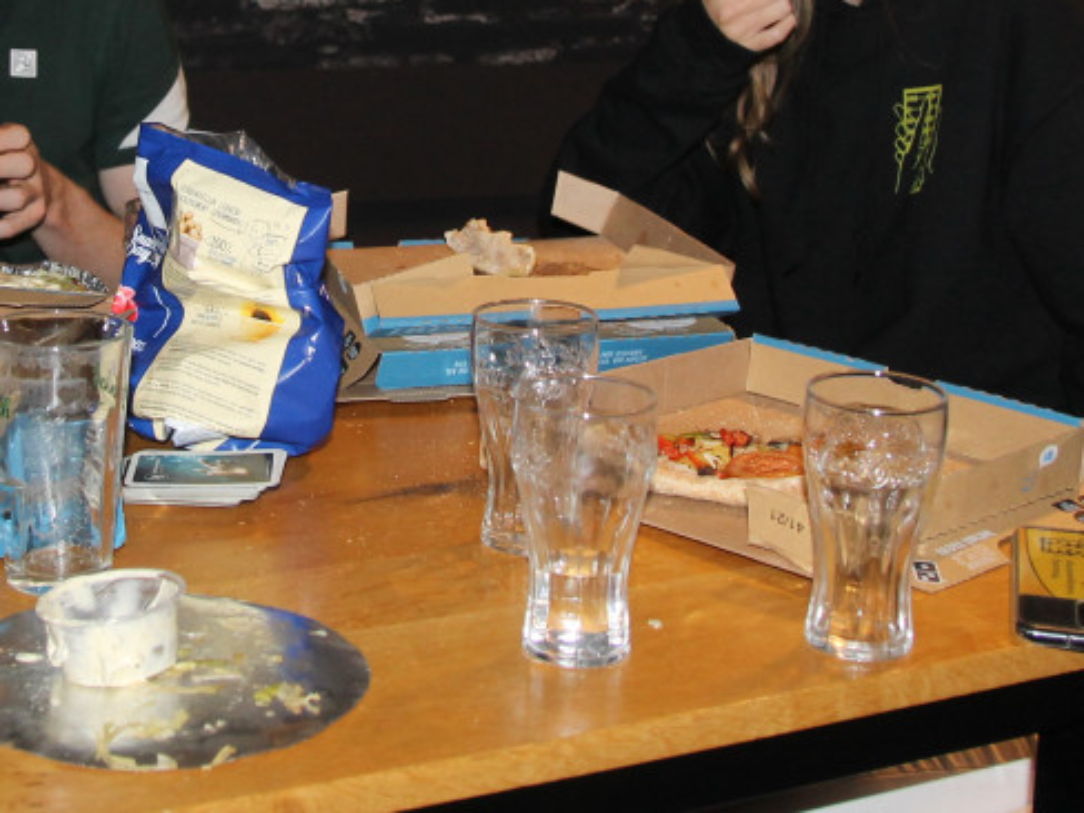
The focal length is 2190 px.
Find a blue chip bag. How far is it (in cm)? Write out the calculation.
Location: (229, 298)
Endpoints: (203, 134), (252, 447)
Apparent span = sqrt((252 - 203)**2 + (447 - 134)**2) = 317 px
Physical span ~ 20.9 cm
Depth = focal length * physical span / apparent span = 2190 * 20.9 / 317 = 144.4 cm
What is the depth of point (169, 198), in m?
1.49
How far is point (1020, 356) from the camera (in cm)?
193.0
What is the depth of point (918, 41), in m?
2.01
